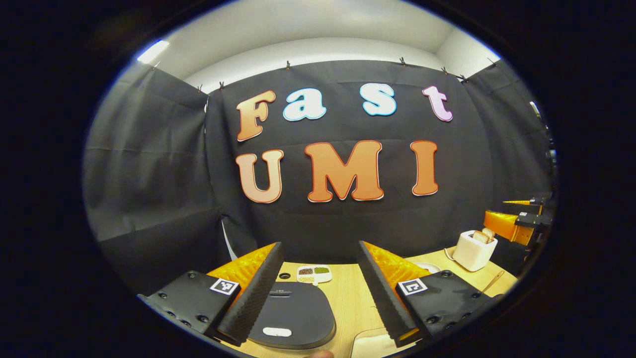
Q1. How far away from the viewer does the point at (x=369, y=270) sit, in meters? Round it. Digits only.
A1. 0.10

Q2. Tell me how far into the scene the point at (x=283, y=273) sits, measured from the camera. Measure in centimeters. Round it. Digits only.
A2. 64

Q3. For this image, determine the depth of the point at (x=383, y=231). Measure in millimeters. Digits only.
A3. 687

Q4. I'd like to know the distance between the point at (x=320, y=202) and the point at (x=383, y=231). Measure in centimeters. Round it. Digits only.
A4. 36

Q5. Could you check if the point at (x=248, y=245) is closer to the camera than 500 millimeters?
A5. No

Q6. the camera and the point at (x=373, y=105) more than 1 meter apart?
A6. No

